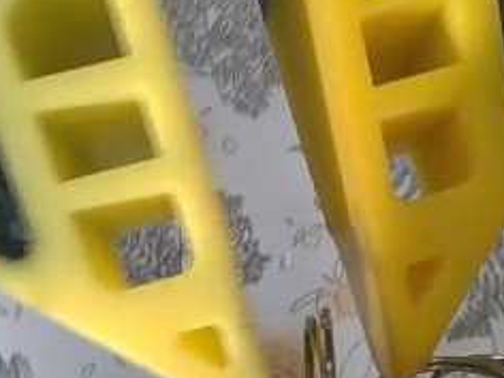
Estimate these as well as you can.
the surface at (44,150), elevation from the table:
18.6 cm
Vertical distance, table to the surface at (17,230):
18.1 cm
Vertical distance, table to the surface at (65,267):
17.8 cm
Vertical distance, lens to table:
26.3 cm
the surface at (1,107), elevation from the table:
18.9 cm
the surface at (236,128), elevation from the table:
0.0 cm
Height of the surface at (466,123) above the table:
18.4 cm
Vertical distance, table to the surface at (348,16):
19.3 cm
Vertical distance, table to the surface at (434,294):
17.2 cm
